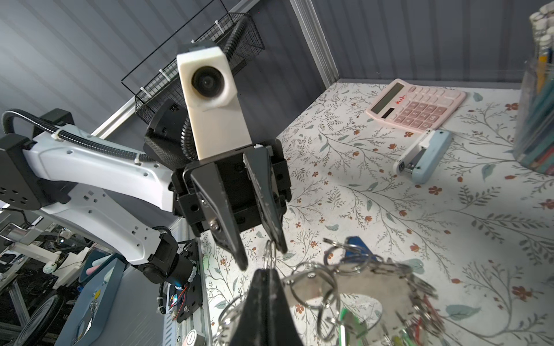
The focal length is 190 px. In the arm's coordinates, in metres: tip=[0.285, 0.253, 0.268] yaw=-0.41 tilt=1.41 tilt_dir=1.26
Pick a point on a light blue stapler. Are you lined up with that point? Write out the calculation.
Light blue stapler: at (426, 156)
Where the gripper would land if lowered straight down: below the picture
Gap right in the picture: about 0.190 m
Gap up in the picture: about 0.229 m
Picture right, in the arm's axes = (cos(yaw), sin(yaw)) = (cos(-0.41), sin(-0.41)) = (0.917, -0.399)
Picture up, in the arm's axes = (-sin(yaw), cos(yaw)) = (0.399, 0.917)
Move = gap right * picture right + gap up * picture up = 0.190 * (0.917, -0.399) + 0.229 * (0.399, 0.917) = (0.266, 0.134) m
New position = tip + move = (0.285, 0.253) + (0.266, 0.134) = (0.551, 0.387) m
Length of the move = sqrt(0.266^2 + 0.134^2) = 0.298 m
Lined up (within 0.02 m)? 0.298 >= 0.02, so no
